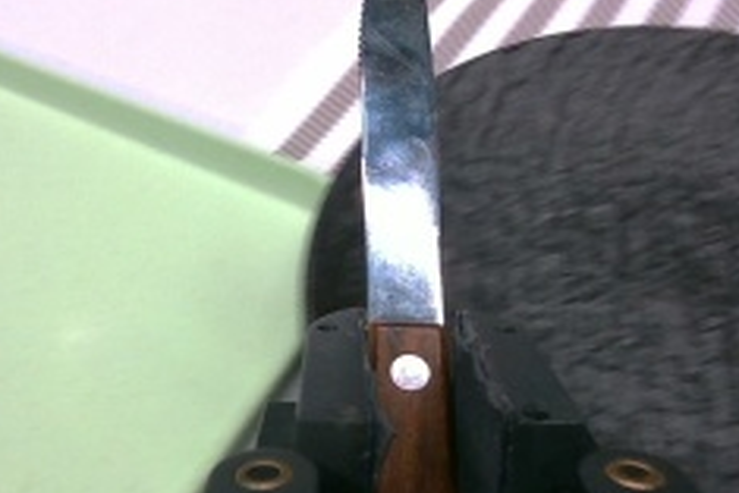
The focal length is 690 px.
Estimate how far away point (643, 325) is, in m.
0.19
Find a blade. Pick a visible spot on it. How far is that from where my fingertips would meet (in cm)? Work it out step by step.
Where the fingertips would meet: at (408, 365), depth: about 11.2 cm
Blade: at (397, 146), depth: about 11.2 cm
Forward = object depth - fingertip depth = 11.2 - 11.2 = 0.0 cm
Right of the fingertips: about -0.2 cm
Down from the fingertips: about -3.6 cm
Straight-line distance = sqrt(forward^2 + right^2 + down^2) = sqrt(0.0^2 + (-0.2)^2 + (-3.6)^2) = 3.6 cm
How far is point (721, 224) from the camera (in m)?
0.20
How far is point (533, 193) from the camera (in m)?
0.21
